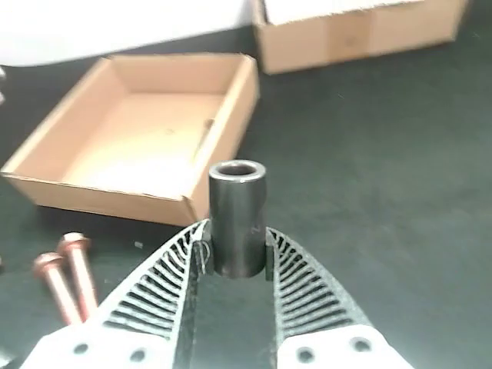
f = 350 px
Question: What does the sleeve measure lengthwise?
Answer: Approx. 1.6 inches.

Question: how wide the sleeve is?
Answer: Approx. 0.7 inches.

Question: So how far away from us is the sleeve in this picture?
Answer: Approx. 4.4 inches.

